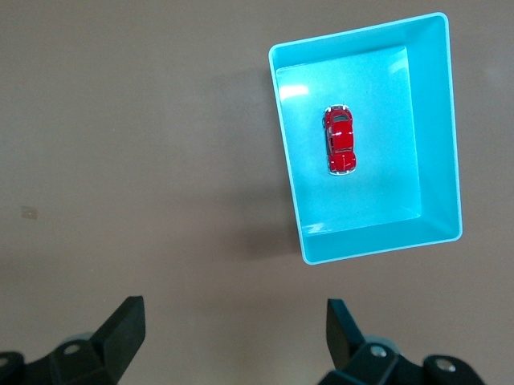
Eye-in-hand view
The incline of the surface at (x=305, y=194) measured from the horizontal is 0 degrees.
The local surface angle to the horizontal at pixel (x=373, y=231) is 84 degrees.
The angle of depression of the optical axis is 80 degrees.
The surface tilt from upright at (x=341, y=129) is 83 degrees.
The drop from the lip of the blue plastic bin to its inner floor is 0.092 m.
